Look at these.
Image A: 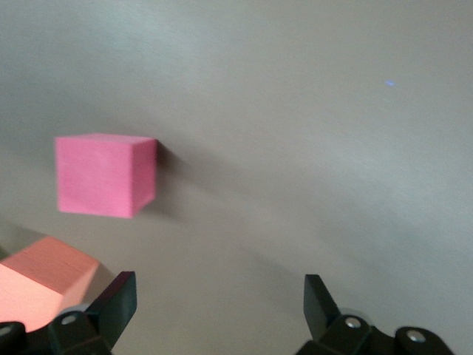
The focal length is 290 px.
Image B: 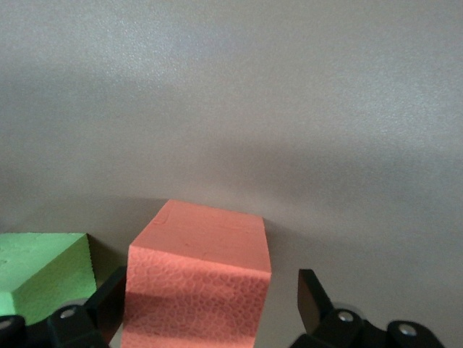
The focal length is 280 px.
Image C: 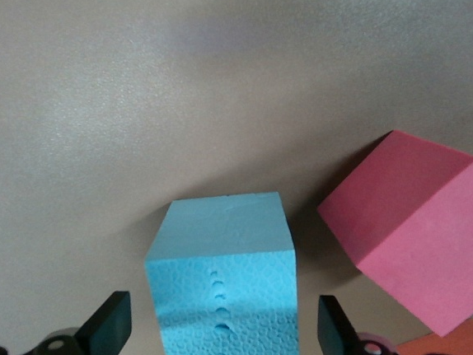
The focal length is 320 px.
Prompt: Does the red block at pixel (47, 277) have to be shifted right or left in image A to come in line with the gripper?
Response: right

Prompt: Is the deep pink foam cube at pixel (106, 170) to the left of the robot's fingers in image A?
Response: yes

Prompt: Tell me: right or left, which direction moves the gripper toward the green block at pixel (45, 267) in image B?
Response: left

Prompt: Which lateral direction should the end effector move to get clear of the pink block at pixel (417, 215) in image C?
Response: left

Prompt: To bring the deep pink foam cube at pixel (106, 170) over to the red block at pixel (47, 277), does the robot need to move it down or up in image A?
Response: down

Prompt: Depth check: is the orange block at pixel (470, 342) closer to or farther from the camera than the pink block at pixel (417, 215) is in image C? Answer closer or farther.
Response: farther

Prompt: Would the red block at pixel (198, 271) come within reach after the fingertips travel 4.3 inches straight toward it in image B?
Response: yes

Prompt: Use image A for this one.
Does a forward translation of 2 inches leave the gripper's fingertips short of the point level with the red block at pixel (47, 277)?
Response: yes

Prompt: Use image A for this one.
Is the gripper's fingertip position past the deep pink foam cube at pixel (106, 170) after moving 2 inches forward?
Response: no

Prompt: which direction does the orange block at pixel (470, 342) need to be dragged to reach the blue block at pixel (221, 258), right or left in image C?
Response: left

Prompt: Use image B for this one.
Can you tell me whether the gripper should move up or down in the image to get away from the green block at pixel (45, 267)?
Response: down

